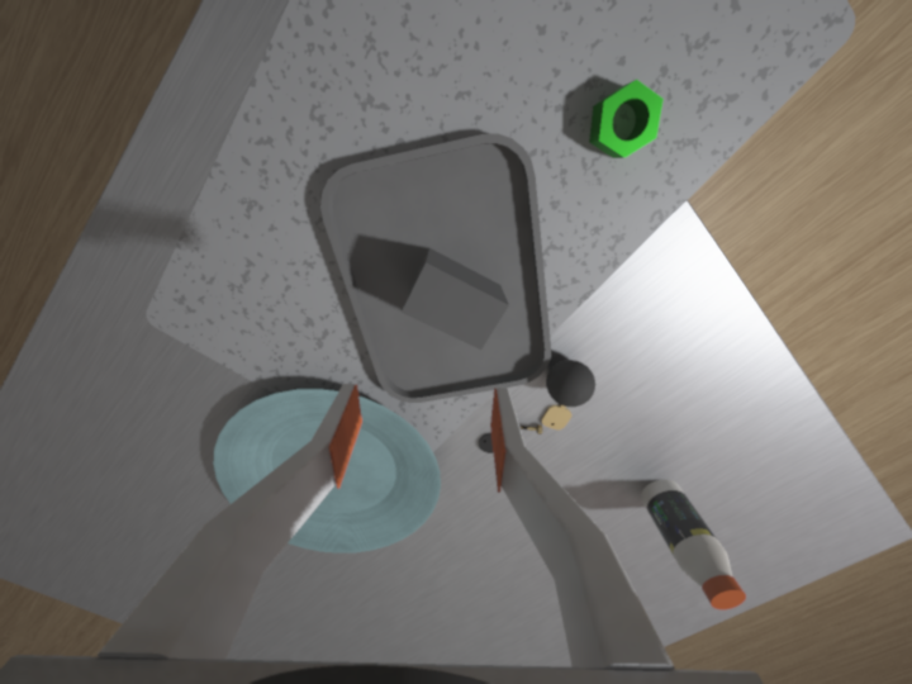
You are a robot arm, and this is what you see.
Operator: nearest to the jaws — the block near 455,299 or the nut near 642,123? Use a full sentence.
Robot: Between the nut near 642,123 and the block near 455,299, the end-of-arm tool is nearest to the block.
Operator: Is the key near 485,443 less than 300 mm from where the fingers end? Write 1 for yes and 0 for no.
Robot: 1
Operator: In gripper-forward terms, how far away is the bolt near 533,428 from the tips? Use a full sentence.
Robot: For the fingertips to be even with the bolt near 533,428, the arm must advance 165 mm.
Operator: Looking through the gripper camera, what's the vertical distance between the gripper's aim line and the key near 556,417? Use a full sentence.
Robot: According to the wrist camera, the key near 556,417 sits relative to the claw's center line at 155 mm down.
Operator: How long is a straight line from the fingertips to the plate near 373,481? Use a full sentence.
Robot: Distance from the claw tips to the plate near 373,481 is estimated at 300 mm.
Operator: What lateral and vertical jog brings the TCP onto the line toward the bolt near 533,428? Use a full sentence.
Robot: The planar move that aligns the end effector with the bolt near 533,428 is 90 mm right and 167 mm down.
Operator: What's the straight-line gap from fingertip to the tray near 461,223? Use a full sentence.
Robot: The tray near 461,223 lies roughly 182 mm from the fingertips.
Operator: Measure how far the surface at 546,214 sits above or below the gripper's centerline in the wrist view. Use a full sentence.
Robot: In gripper coordinates, the vertical delta from the gripper's pointing axis to the surface at 546,214 is 39 mm up.
